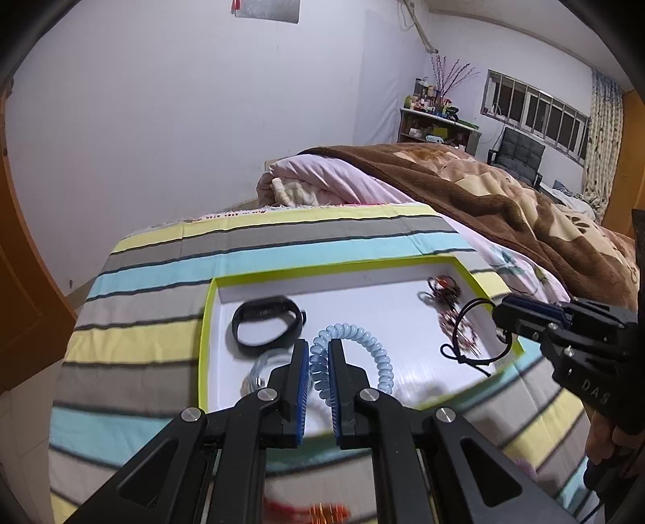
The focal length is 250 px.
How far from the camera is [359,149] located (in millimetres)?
657

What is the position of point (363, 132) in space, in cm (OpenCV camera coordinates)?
(34.5, -118.6, 168.7)

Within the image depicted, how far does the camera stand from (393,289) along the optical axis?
0.270 meters

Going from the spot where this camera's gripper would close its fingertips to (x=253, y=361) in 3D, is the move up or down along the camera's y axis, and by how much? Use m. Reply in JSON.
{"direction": "down", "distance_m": 0.032}

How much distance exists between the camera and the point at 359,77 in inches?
51.84

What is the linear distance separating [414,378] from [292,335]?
11.1 centimetres

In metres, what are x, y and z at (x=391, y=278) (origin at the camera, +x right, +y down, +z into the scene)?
(0.081, -0.004, 0.272)

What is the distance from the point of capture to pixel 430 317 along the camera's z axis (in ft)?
0.792

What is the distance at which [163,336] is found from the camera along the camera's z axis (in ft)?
0.668

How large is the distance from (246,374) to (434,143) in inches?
93.95

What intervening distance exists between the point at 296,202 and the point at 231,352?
0.496m

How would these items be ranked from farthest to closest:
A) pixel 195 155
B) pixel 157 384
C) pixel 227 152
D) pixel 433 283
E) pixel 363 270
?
pixel 227 152
pixel 195 155
pixel 433 283
pixel 363 270
pixel 157 384

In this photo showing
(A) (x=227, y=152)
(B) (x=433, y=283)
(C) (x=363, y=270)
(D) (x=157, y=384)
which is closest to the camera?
(D) (x=157, y=384)

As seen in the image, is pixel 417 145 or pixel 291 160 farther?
pixel 417 145

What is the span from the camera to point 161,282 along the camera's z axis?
0.256 m

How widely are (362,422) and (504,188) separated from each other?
0.937 meters

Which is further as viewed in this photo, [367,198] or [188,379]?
[367,198]

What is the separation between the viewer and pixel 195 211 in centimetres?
111.9

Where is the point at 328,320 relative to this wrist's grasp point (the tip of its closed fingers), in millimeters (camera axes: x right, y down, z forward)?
(8, 2, 102)

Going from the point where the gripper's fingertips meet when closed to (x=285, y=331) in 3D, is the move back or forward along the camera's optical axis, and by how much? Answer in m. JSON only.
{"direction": "forward", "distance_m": 0.070}

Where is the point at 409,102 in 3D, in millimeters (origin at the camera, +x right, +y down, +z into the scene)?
(857, -1719, 1800)

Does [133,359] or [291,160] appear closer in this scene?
[133,359]

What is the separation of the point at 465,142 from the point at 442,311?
7.577 ft

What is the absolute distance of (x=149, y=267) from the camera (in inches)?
10.76

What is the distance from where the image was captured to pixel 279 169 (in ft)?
2.079

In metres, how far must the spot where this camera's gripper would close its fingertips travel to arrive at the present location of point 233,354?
0.105

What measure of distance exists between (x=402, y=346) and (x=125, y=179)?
1.177 m
